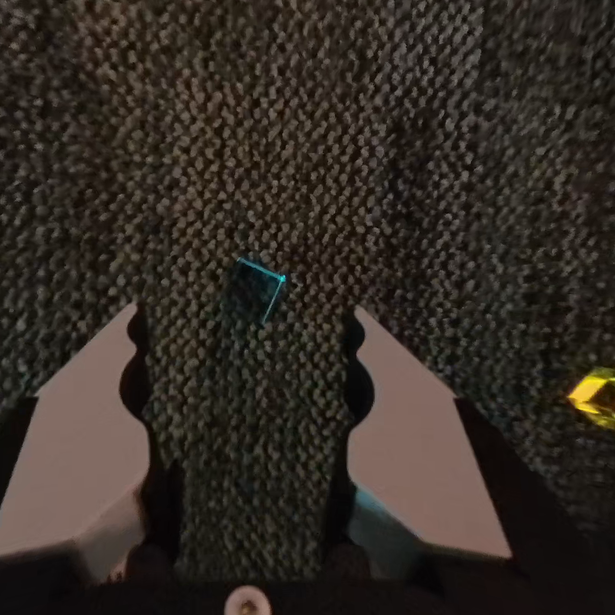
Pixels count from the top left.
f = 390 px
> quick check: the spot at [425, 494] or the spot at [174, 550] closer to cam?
The spot at [425, 494] sits closer.
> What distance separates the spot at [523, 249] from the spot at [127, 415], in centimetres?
Roughly 22.7 cm in a straight line.
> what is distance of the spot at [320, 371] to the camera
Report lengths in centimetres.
Looks like 21.3 cm.
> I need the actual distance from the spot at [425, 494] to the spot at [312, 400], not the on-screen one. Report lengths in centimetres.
Approximately 14.4 cm.
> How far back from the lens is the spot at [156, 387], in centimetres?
19.4 cm, roughly.
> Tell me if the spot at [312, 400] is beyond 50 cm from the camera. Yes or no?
no
